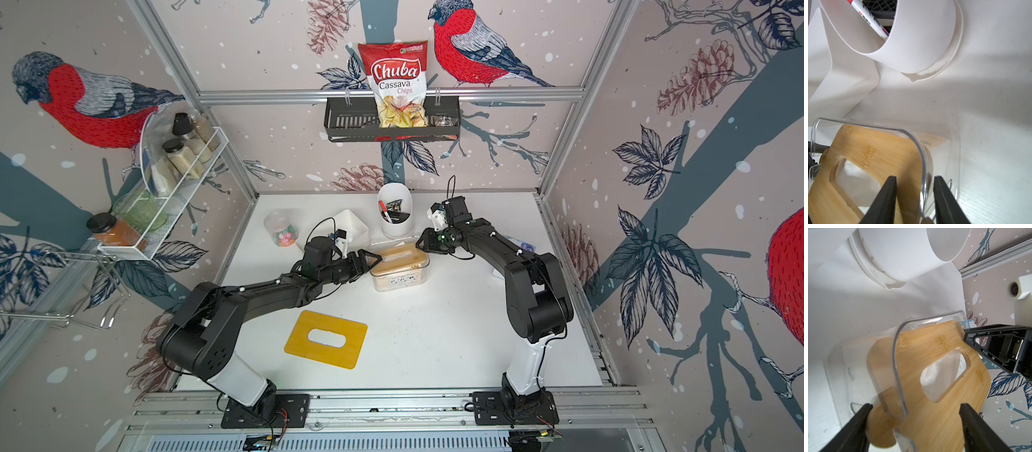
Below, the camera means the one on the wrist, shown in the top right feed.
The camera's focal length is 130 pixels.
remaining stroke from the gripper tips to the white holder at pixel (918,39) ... 7 cm
